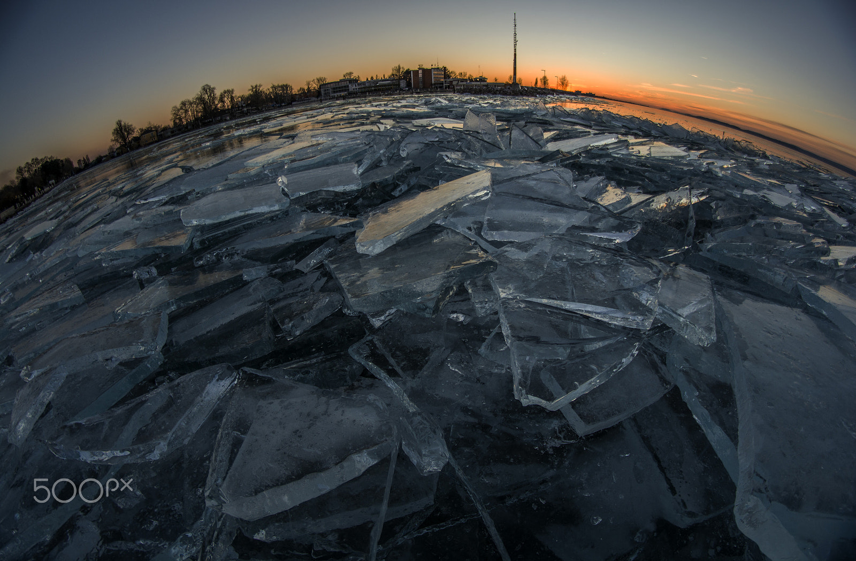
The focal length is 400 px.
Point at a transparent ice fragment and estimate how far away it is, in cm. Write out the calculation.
Position in the image: (291, 453)
Edges: (209, 477), (387, 415)
Size in pixels = sqrt((387 - 209)**2 + (477 - 415)**2) = 188 px
True size ~ 36.7 cm
Distance from the camera = focal length * true size / size in pixels = 400 * 36.7 / 188 = 78.1 cm
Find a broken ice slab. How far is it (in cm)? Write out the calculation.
Position in the image: (350, 504)
Edges: (247, 535), (436, 478)
Size in pixels = sqrt((436 - 247)**2 + (535 - 478)**2) = 197 px
True size ~ 36.2 cm
Distance from the camera = focal length * true size / size in pixels = 400 * 36.2 / 197 = 73.5 cm
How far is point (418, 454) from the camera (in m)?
0.78
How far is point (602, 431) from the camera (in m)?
0.86
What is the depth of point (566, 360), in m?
0.87
